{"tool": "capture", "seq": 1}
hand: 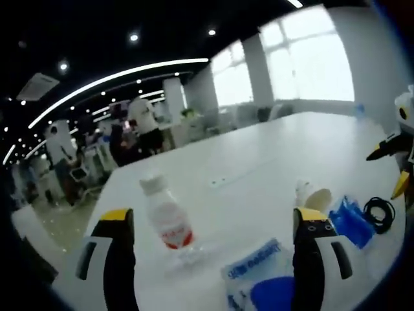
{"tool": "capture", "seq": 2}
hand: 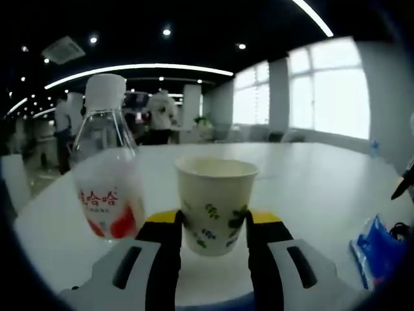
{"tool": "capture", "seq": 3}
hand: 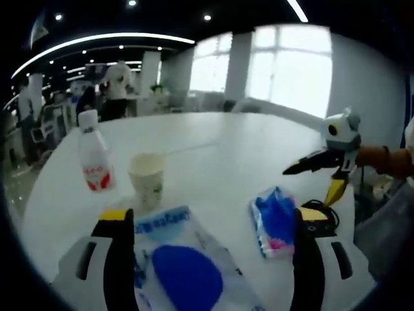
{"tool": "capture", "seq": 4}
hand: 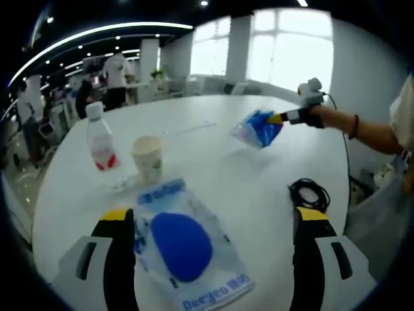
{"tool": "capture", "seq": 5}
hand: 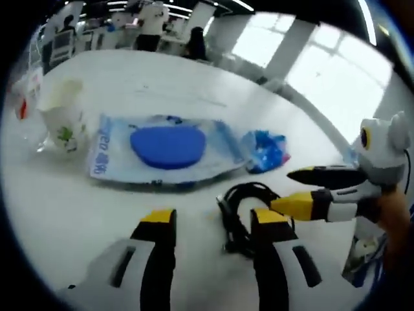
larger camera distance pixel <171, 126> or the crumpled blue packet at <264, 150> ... The crumpled blue packet at <264, 150>
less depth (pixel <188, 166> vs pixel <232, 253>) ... Pixel <232, 253>
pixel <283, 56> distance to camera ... 6.6 ft
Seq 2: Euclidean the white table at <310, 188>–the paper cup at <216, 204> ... 1.1 ft
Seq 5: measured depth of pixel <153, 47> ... 5.4 ft
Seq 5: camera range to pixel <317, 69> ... 4.9 ft
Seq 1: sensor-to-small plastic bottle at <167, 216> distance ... 0.5 ft
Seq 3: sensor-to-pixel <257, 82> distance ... 7.9 ft
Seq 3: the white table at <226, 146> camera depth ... 1.7 ft
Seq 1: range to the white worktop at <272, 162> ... 1.6 ft
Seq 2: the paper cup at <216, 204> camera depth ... 0.3 ft
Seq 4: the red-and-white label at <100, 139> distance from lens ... 0.5 ft
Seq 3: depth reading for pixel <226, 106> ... 8.4 ft
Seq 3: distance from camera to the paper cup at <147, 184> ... 0.6 ft
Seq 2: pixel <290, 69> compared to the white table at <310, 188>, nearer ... The white table at <310, 188>
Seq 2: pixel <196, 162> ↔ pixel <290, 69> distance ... 10.4 ft
